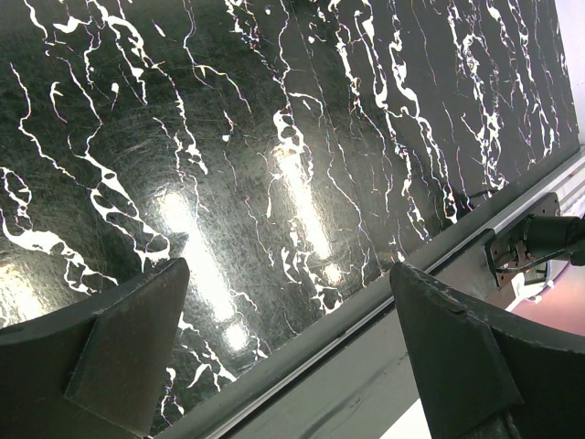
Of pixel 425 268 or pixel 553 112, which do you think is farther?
pixel 553 112

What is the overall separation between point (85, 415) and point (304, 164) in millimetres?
292

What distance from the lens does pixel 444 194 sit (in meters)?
0.448

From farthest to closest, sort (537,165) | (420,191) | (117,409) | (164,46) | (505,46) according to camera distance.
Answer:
1. (537,165)
2. (505,46)
3. (420,191)
4. (164,46)
5. (117,409)

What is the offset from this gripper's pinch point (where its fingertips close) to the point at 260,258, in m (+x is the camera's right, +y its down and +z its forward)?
(-0.028, 0.013, 0.175)

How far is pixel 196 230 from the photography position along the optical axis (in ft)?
0.965

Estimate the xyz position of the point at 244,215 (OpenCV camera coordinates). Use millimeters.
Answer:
(-43, -7, 315)

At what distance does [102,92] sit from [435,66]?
37.4cm

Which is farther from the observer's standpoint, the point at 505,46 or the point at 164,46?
the point at 505,46

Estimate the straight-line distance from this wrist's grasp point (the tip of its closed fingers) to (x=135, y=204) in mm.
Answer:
173

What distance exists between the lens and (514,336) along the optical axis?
2.82 inches

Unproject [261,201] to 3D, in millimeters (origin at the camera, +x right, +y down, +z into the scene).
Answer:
(-29, -19, 323)

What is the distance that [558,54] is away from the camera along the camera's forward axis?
586 millimetres

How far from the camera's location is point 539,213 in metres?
0.541

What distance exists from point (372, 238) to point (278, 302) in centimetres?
12.9

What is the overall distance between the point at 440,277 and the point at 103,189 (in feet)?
1.251

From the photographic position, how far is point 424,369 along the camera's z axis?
112 mm

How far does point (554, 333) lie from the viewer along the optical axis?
0.247 feet

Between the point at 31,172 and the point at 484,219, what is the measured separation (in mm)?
517

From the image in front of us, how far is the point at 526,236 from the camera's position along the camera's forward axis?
509 mm

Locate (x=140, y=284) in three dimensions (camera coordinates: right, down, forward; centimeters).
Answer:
(-4.6, 1.8, 10.6)

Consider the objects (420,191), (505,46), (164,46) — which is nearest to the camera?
(164,46)

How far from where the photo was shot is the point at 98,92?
10.11 inches

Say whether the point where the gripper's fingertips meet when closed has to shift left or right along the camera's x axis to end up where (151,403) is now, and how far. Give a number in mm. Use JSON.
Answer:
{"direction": "left", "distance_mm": 43}

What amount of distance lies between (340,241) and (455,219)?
0.188m

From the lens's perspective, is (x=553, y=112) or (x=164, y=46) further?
(x=553, y=112)

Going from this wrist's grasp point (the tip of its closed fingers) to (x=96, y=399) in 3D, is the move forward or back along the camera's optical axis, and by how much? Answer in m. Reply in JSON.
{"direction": "back", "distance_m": 0.070}
